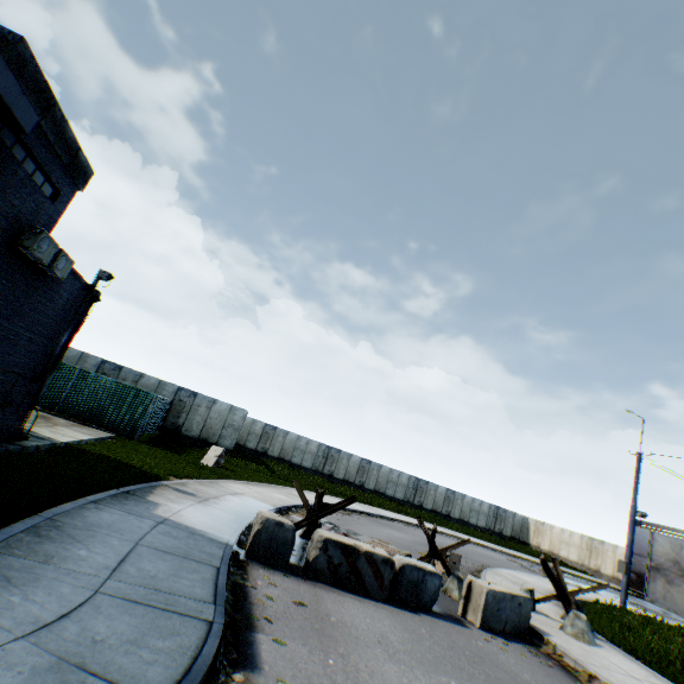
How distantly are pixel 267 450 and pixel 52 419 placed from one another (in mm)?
23986

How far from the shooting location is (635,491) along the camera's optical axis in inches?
760

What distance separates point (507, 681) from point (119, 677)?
6.12m

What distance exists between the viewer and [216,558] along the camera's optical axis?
21.3 feet

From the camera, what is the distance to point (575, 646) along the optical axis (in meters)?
8.71

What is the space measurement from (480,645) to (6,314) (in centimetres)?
1281

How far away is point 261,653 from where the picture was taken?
447 centimetres

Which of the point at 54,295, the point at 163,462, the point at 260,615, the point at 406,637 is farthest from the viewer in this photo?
the point at 163,462

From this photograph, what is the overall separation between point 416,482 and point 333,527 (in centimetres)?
3005

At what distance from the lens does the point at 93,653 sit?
3.24m

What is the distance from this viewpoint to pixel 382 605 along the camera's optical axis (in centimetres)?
766

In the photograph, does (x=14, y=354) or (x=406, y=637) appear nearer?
(x=406, y=637)

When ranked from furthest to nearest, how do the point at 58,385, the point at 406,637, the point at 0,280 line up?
the point at 58,385 > the point at 0,280 > the point at 406,637

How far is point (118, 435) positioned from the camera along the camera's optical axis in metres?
18.2

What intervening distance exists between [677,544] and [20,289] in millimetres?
45570

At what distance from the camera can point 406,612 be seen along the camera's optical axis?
304 inches

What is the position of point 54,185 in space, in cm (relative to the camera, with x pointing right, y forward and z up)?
(-689, 928, 371)

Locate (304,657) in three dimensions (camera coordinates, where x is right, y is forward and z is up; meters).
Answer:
(-0.47, 4.71, -4.00)

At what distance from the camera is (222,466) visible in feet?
64.9

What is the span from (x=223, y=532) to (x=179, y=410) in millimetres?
18947

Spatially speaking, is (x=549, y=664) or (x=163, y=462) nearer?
(x=549, y=664)

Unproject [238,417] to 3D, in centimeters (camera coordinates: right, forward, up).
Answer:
(-717, 2622, -529)

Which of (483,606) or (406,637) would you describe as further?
(483,606)
